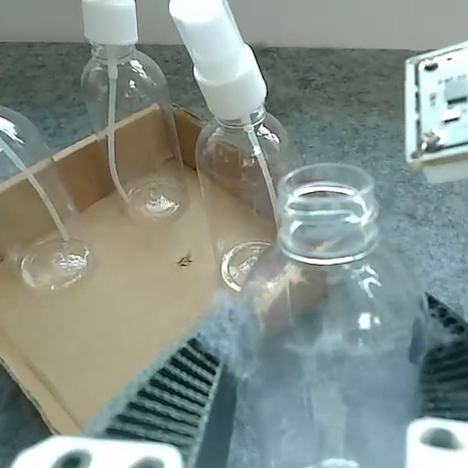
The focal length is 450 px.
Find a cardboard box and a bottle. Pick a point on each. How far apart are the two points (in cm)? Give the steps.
Cardboard box: at (72, 344), depth ≈ 22.4 cm
Bottle: at (124, 85), depth ≈ 21.6 cm
Difference in the image plane ≈ 12.8 cm
Depth difference = 22.4 - 21.6 = 0.8 cm
Distance = sqrt(difference in the image plane^2 + depth difference^2) = sqrt(12.8^2 + 0.8^2) = 12.8 cm
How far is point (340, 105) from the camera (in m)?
0.360
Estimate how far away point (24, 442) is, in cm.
19.5
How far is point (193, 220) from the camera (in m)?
0.276
